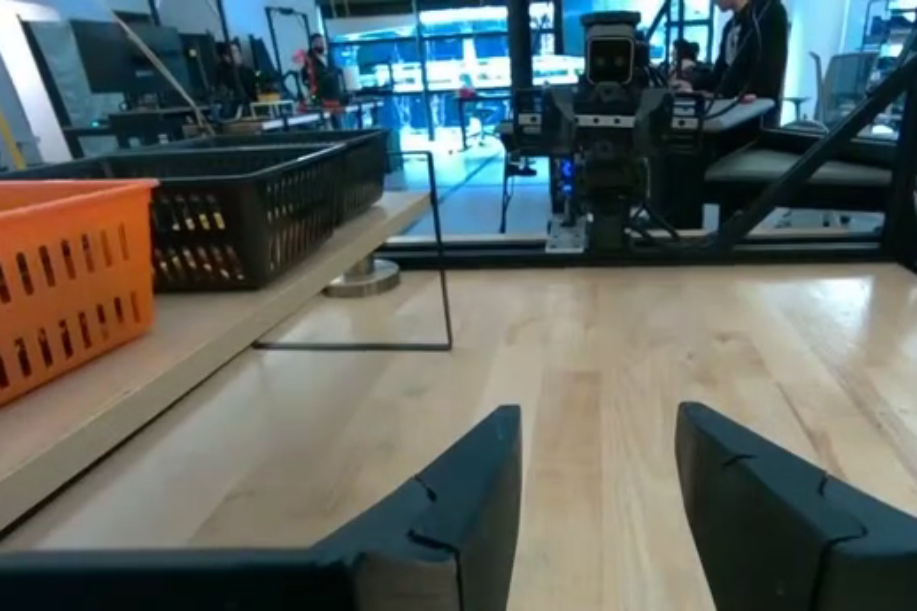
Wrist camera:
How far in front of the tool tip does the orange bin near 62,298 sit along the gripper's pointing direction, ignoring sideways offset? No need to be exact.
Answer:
8 centimetres
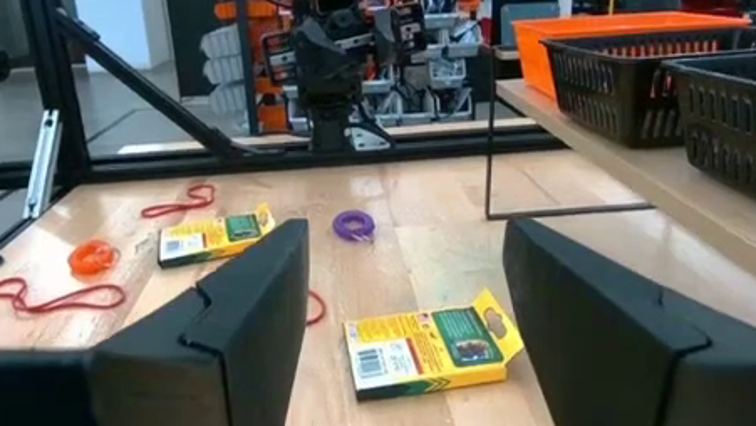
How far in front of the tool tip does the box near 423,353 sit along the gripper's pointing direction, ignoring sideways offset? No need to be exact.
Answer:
19 centimetres
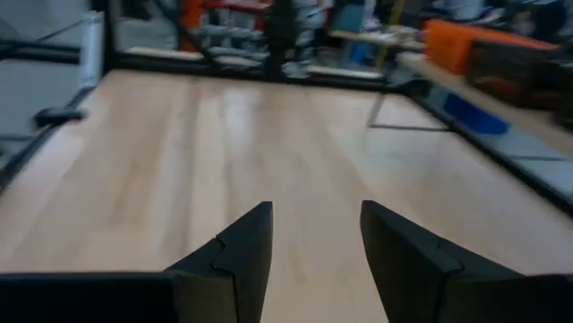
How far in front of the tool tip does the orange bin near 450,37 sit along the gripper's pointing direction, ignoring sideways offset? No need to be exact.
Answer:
36 centimetres
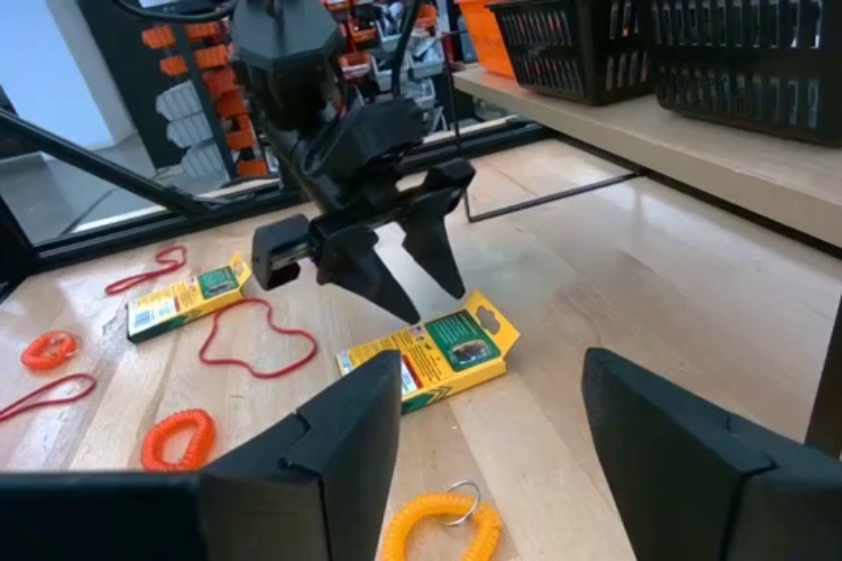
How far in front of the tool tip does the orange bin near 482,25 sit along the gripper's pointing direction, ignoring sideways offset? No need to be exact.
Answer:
34 centimetres
